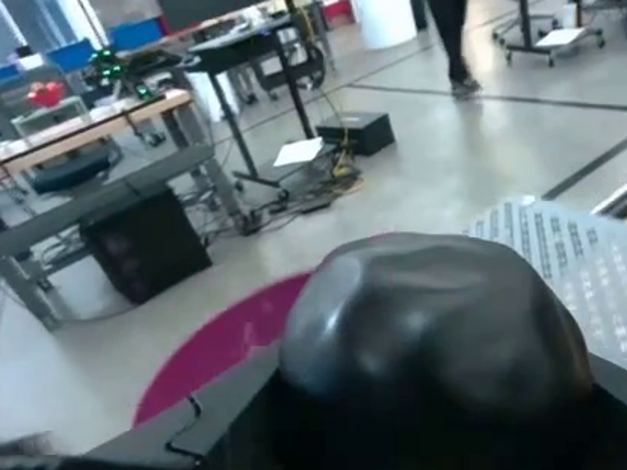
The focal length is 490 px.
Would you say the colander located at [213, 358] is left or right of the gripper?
I'd say left.
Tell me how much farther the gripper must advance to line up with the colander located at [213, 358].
0.129 m along the approach axis.
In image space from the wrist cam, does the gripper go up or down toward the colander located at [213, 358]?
Go down to aim at the colander located at [213, 358].
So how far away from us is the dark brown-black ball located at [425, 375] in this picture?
The depth is 0.071 m.
